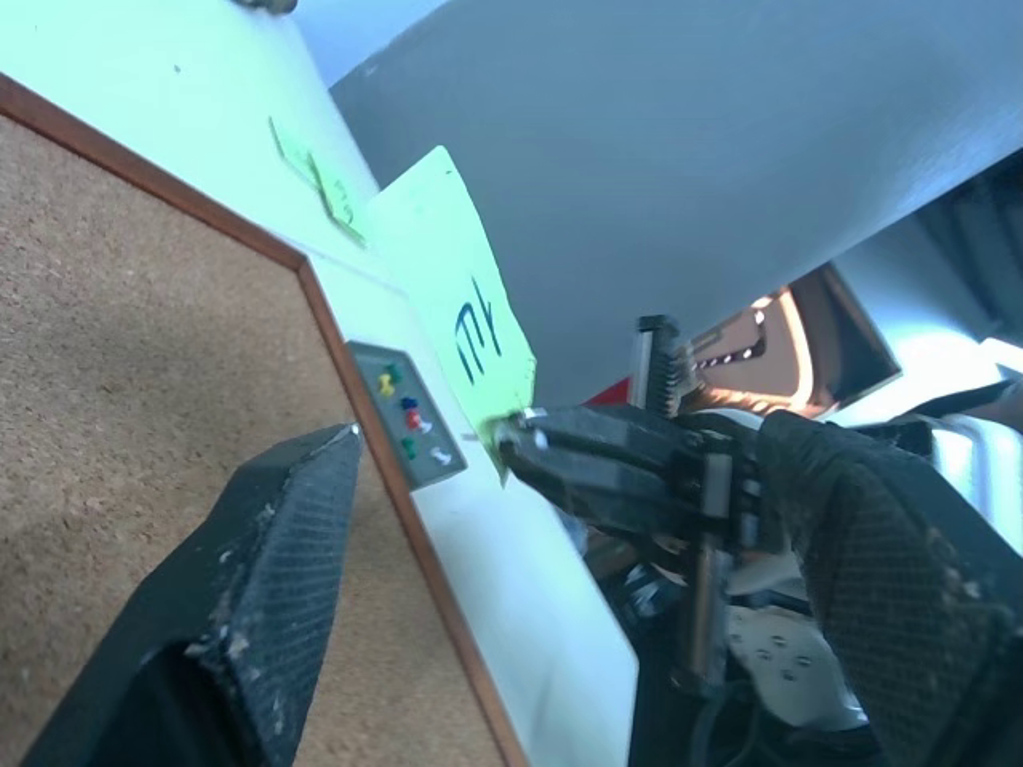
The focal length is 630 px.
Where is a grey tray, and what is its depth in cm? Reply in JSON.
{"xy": [384, 369], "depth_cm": 38.9}
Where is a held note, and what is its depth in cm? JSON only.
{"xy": [465, 304], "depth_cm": 16.5}
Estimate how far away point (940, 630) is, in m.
0.062
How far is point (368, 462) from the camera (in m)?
0.294
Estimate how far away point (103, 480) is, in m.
0.156
